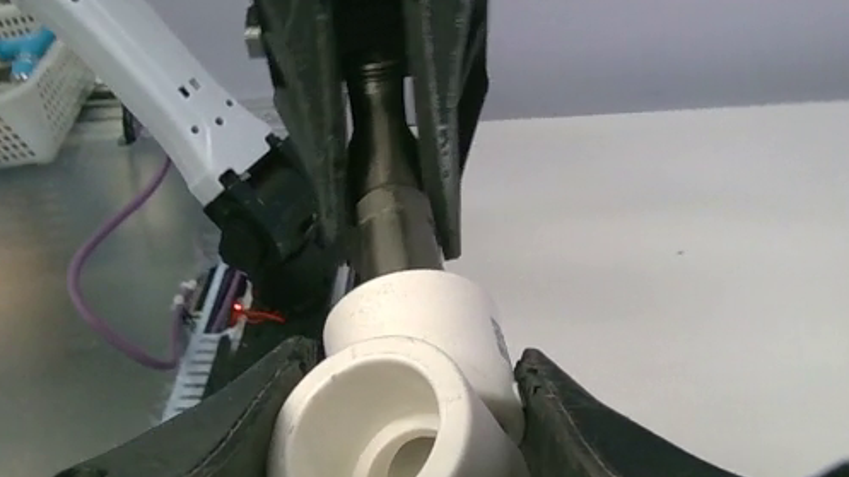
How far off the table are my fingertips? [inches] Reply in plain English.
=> To bring its tips level with the table, the hand must descend 12.4 in.
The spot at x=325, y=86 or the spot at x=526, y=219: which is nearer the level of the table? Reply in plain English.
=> Of the spot at x=325, y=86 and the spot at x=526, y=219, the spot at x=526, y=219 is lower.
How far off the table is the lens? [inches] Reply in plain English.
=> The lens's height over the table is 17.2 in.
